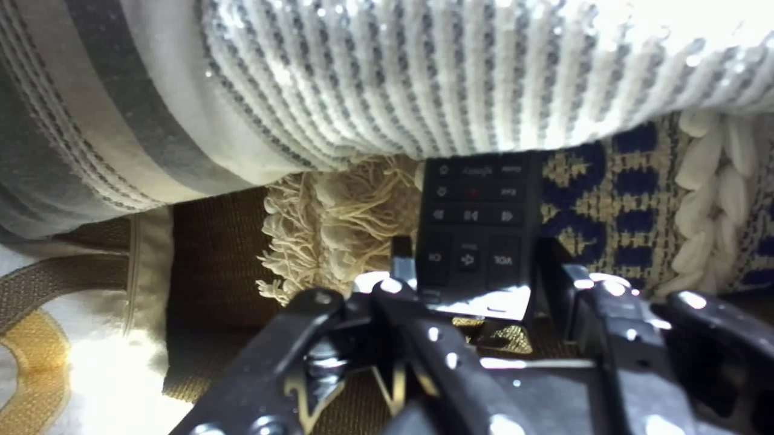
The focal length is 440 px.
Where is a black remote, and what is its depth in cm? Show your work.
Position in the image: (479, 215)
Endpoints: (419, 225), (536, 238)
Apparent size = √((536 − 419)² + (238 − 225)²) = 118 px
Real size ≈ 4.3 cm
Distance from the camera = focal length × real size ÷ apparent size = 440 × 4.3 ÷ 118 = 16.0 cm
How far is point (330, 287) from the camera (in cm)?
25.0
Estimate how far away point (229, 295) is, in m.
0.36
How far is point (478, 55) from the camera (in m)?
0.10
